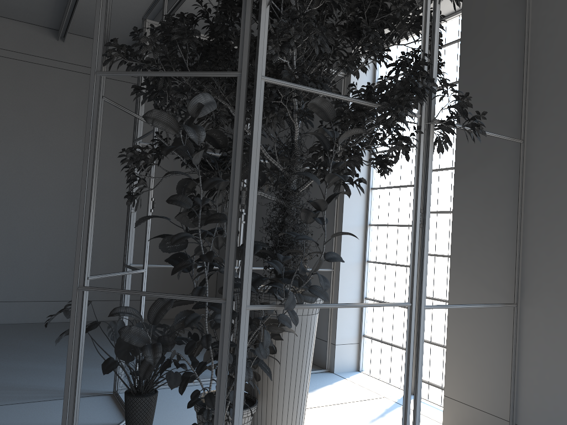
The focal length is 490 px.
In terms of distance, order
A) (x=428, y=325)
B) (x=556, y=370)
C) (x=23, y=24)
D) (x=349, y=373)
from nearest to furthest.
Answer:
(x=556, y=370), (x=428, y=325), (x=349, y=373), (x=23, y=24)

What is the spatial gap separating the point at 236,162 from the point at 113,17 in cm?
545

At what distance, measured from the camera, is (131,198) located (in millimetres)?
3115

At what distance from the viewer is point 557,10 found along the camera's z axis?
3.30 m

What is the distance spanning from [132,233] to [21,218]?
3512mm

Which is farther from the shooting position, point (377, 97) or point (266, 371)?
point (377, 97)

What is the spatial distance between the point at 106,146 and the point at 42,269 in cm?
207

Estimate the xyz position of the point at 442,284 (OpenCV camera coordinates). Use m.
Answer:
(1.52, 0.69, 4.69)

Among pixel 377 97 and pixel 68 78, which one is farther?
pixel 68 78

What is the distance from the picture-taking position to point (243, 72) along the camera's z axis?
7.77ft

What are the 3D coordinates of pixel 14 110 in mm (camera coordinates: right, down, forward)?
(-3839, -1451, 7012)

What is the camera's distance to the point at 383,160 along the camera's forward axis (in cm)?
365

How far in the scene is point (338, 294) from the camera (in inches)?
216

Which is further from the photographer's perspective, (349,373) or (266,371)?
(349,373)

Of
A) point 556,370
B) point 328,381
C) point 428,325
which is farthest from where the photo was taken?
point 328,381

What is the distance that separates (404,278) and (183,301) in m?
2.51

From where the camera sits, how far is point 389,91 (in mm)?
3003

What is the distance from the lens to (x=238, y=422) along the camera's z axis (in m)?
2.31

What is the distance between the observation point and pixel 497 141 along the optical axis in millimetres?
3625

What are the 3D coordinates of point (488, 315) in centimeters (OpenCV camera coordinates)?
(149, 75, 358)

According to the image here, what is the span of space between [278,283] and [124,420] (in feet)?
5.31

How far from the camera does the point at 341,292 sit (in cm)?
551

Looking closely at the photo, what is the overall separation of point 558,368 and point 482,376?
1.97ft
